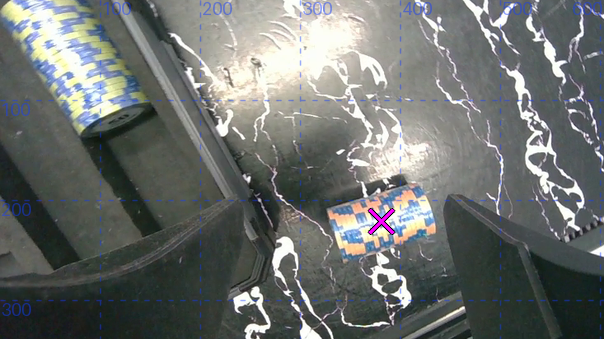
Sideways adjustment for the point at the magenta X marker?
right by 0.9 inches

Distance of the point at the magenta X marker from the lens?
about 9.3 inches

